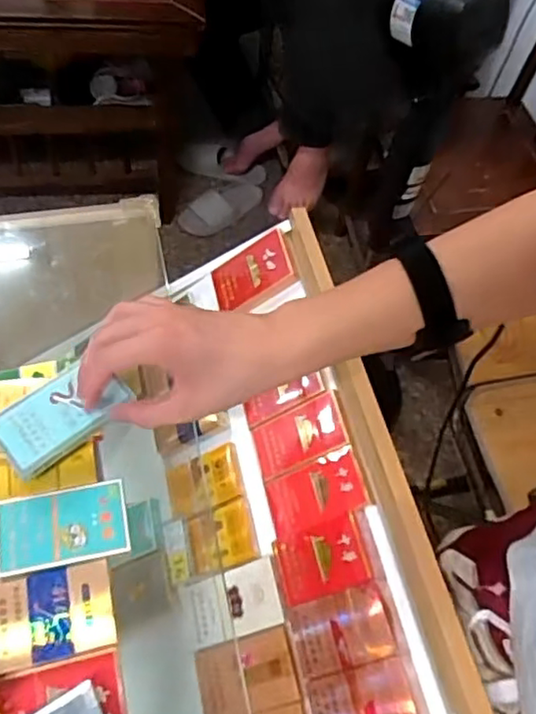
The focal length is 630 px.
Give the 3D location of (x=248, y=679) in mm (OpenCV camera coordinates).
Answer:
(-18, 273, 551)

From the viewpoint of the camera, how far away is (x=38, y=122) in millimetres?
1468

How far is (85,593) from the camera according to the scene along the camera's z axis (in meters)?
0.43

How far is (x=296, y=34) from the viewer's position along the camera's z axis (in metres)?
1.38

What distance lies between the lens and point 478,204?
4.476 feet

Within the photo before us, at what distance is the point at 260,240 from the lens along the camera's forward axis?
2.281 ft

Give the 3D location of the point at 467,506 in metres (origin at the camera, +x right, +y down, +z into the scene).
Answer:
(0.429, 0.320, 1.417)

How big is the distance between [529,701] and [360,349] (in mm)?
262

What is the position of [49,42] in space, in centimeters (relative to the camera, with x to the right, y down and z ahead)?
(-41.7, -60.1, 114.0)

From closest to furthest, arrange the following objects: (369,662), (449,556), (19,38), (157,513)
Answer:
(369,662) → (449,556) → (157,513) → (19,38)

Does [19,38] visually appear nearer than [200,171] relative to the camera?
Yes

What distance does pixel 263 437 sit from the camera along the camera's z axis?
630 mm

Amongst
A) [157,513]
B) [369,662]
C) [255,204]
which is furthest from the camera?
[255,204]

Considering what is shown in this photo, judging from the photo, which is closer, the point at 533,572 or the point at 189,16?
the point at 533,572

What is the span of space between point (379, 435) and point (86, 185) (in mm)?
1327

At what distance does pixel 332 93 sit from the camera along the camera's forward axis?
4.734 feet

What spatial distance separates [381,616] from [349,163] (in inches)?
56.34

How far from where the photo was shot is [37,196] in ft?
5.79

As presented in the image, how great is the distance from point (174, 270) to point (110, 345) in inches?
52.82

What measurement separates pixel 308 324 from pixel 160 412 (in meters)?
0.12

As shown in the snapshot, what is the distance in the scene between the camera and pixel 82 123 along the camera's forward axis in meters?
1.50

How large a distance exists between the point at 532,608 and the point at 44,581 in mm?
336
